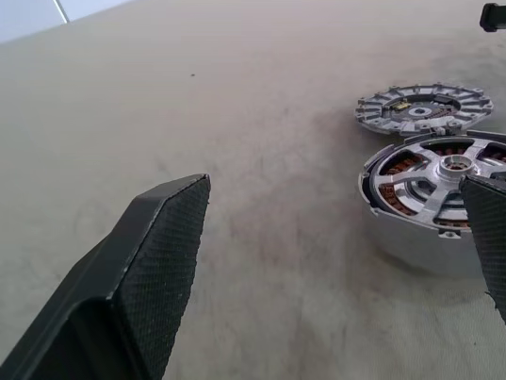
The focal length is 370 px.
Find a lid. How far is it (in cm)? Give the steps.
Position in the image: (438, 108)
Edges: (355, 114), (492, 106)
Size in the image = sqrt((492 - 355)^2 + (114 - 106)^2) = 137 px
Physical size ≈ 8.7 cm
Depth = focal length * physical size / size in the image = 370 * 8.7 / 137 = 23.5 cm
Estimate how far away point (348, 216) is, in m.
0.196
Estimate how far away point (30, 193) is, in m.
0.241
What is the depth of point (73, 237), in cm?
20.6
